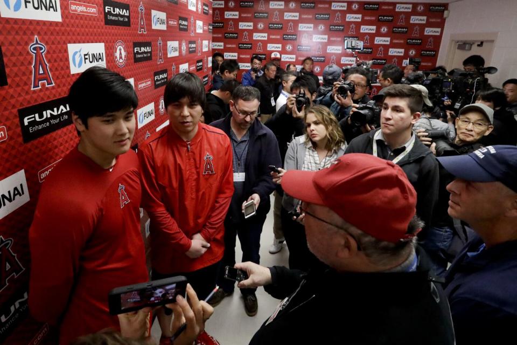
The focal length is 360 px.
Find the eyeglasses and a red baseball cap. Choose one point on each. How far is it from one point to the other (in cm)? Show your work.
Eyeglasses: pixel (331, 225), depth ≈ 64.8 cm
Red baseball cap: pixel (360, 193), depth ≈ 61.6 cm
Offset in the image plane ≈ 7.2 cm
Depth offset = 64.8 - 61.6 = 3.2 cm
Distance = √(offset in the image plane² + depth offset²) = √(7.2² + 3.2²) = 7.9 cm
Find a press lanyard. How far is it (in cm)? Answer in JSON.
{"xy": [399, 156], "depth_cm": 130.8}
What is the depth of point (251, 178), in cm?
151.8
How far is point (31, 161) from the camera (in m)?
0.901
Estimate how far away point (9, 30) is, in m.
0.809
